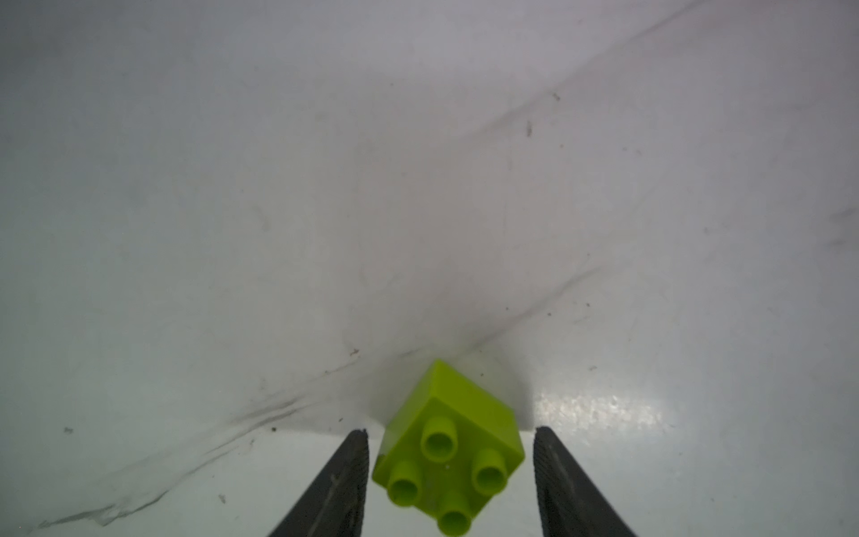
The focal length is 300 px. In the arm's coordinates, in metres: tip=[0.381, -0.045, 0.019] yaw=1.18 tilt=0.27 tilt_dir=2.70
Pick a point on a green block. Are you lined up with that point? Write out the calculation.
Green block: at (451, 452)
Going straight down, the gripper lands at: (445, 440)
Error right in the picture ≈ 0.002 m
Error up in the picture ≈ 0.017 m, ignoring height (the point only appears below the landing spot because of the viewpoint)
Picture right, in the arm's axes = (cos(yaw), sin(yaw)) = (cos(1.18), sin(1.18)) = (0.381, 0.925)
Picture up, in the arm's axes = (-sin(yaw), cos(yaw)) = (-0.925, 0.381)
Move = error right × picture right + error up × picture up = 0.002 × (0.381, 0.925) + 0.017 × (-0.925, 0.381) = (-0.015, 0.008) m
Target = tip + move = (0.381, -0.045) + (-0.015, 0.008) = (0.366, -0.037) m
Distance to move = √((-0.015)² + 0.008²) = 0.017 m
Lined up (within 0.02 m)? 0.017 < 0.02, so yes
